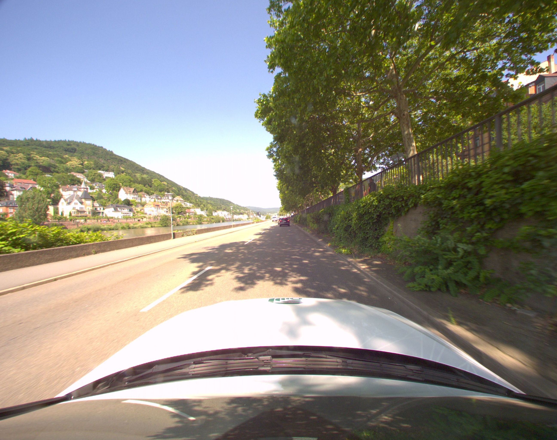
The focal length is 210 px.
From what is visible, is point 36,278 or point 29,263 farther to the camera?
point 29,263

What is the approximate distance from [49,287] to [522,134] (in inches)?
413

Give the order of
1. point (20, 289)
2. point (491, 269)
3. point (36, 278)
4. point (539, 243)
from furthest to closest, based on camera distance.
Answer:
point (36, 278) > point (20, 289) > point (491, 269) > point (539, 243)

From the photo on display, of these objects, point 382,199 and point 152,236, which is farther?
point 152,236

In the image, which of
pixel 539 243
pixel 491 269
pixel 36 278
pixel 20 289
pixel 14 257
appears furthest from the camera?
pixel 14 257

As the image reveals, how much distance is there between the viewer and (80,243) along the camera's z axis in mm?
10888

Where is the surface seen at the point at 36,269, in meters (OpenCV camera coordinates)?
(-9.05, 1.83, 7.67)

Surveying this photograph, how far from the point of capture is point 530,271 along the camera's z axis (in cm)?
242

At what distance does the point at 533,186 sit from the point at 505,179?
497 mm

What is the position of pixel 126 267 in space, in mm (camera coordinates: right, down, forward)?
(-5715, 1772, 7663)

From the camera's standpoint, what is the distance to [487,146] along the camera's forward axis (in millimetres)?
3536

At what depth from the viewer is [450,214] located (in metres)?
3.87

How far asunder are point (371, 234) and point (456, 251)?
11.8 feet

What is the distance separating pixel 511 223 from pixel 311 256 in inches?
222

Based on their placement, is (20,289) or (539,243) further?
(20,289)

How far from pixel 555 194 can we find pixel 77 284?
9387 millimetres

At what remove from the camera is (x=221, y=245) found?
40.4 ft

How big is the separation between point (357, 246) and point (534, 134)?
5.92 metres

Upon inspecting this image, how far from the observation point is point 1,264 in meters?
7.26

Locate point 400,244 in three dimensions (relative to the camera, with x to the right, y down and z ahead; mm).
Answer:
(2565, 545, 4511)

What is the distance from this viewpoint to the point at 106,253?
11206 millimetres

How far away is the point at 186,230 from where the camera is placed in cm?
2414

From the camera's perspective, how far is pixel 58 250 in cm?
912
